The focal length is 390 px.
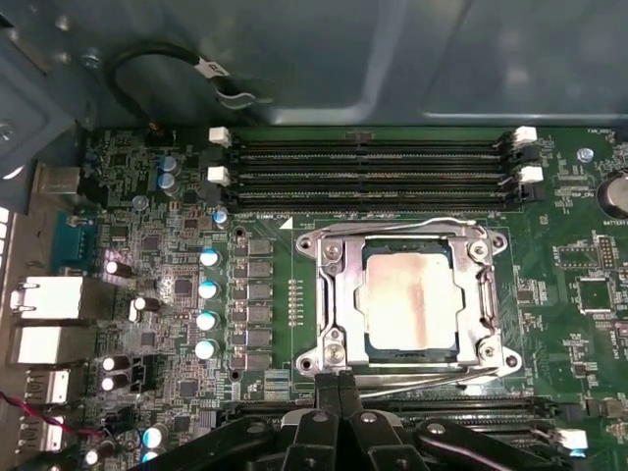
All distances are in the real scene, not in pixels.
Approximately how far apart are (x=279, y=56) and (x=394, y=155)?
0.076 metres

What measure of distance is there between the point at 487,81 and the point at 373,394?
0.484ft

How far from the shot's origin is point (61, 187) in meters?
0.167

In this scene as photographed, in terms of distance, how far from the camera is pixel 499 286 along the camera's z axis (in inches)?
7.31

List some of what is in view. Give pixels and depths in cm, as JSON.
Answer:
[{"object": "cpu cover", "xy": [340, 294], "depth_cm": 17.8}]

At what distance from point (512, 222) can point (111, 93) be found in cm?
19.3

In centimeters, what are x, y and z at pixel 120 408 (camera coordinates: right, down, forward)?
(-8.4, 7.4, 16.9)

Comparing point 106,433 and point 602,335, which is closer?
point 106,433

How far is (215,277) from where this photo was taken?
0.604ft

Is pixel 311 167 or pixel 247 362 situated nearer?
pixel 247 362

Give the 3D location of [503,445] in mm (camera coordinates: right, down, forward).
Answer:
(50, 53, 100)

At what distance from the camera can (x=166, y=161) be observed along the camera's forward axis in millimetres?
188

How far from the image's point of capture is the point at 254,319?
0.174m

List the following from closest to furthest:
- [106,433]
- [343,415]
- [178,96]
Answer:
[343,415], [106,433], [178,96]

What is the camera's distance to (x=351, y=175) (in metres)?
0.196

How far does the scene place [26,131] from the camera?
5.27 inches

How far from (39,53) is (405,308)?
168 mm

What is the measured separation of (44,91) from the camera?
0.133 m
